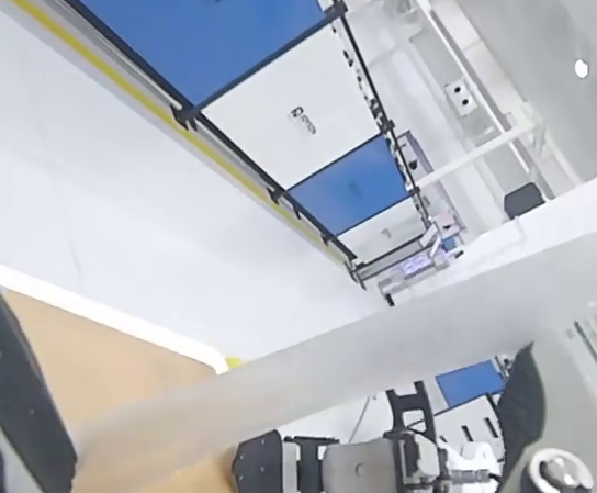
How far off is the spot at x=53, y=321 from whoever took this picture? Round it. roughly 1 foot
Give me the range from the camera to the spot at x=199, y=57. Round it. roughly 9 feet
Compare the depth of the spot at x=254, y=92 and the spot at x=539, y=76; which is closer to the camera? the spot at x=254, y=92
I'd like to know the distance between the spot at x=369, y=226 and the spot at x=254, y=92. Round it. roughly 9 feet
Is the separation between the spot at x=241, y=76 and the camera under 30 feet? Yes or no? yes
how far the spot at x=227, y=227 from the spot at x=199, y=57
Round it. roughly 3 feet
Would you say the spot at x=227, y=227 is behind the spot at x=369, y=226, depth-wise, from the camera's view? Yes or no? no
